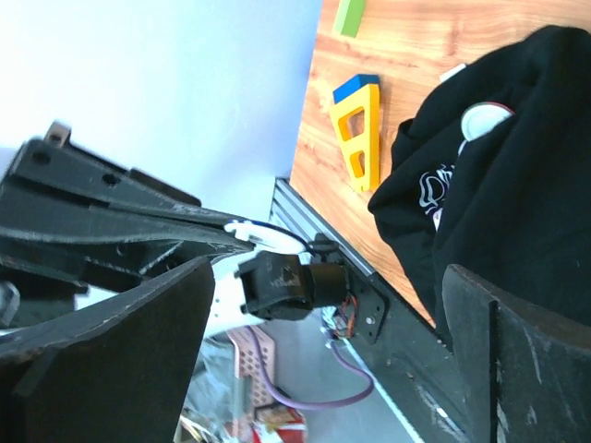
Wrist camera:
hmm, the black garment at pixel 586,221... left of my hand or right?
To line up with the black garment at pixel 586,221, the gripper must shift right.

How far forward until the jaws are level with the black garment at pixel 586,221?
Ignoring sideways offset, the black garment at pixel 586,221 is ahead of the fingertips along the gripper's pointing direction by 0.064 meters.

